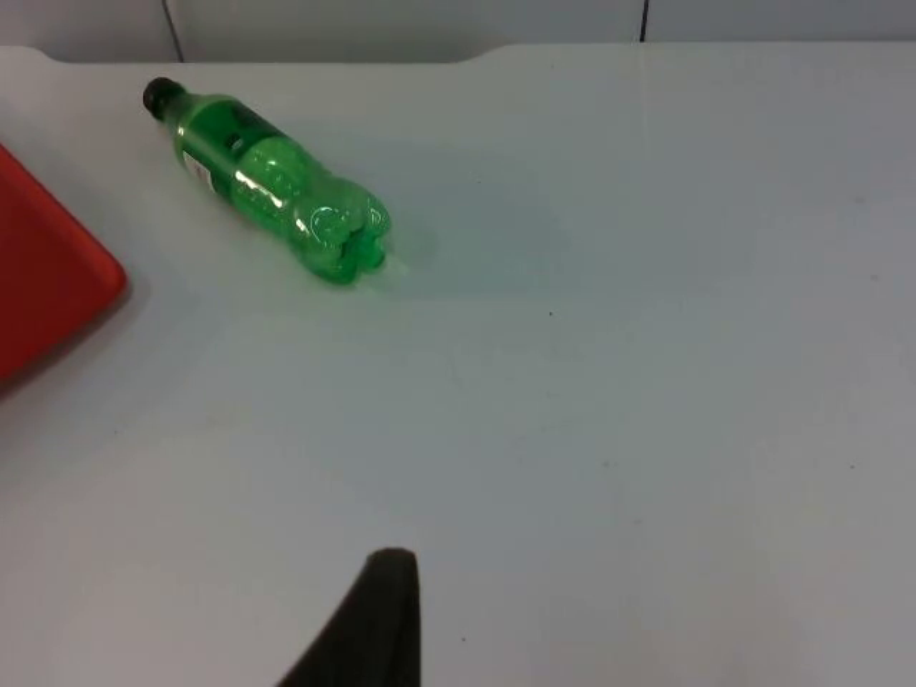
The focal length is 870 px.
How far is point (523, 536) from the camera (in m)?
0.435
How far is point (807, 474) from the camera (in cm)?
45.1
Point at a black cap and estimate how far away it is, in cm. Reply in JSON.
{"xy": [161, 89], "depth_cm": 63.5}
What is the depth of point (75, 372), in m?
0.520
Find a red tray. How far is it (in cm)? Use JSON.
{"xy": [59, 275], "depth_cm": 56.9}
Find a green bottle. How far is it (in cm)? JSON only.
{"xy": [332, 222], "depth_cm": 52.2}
